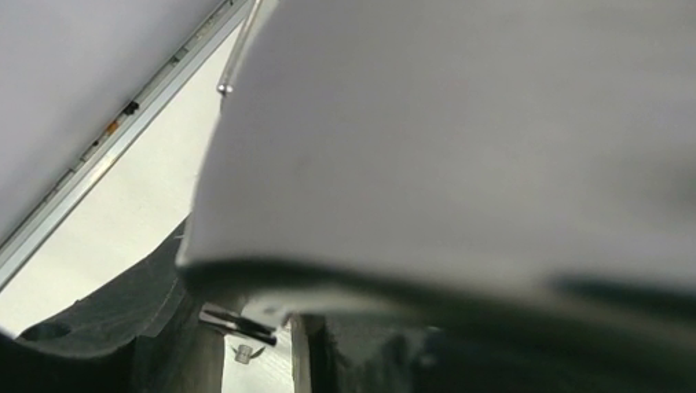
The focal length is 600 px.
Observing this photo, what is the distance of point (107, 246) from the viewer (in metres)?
0.405

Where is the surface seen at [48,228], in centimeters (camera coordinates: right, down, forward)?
(-21.5, 2.4, 40.8)

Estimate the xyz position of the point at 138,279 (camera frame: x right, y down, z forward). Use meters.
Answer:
(-0.034, 0.014, 0.095)

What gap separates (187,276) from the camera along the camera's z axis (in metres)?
0.096

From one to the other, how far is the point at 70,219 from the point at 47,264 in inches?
1.37

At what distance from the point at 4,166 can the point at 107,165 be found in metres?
0.076

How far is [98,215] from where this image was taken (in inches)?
16.13

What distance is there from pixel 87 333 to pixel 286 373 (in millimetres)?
49

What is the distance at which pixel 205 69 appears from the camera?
45.6 centimetres

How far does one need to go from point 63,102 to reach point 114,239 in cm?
10.2

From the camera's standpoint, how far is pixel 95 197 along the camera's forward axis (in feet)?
1.356

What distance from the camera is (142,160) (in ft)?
1.398

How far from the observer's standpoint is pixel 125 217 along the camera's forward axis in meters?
0.412

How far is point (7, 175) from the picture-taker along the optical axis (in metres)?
0.377

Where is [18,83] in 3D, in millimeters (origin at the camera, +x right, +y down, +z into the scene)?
(-198, -68, 332)

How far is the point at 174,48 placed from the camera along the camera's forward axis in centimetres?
47.6
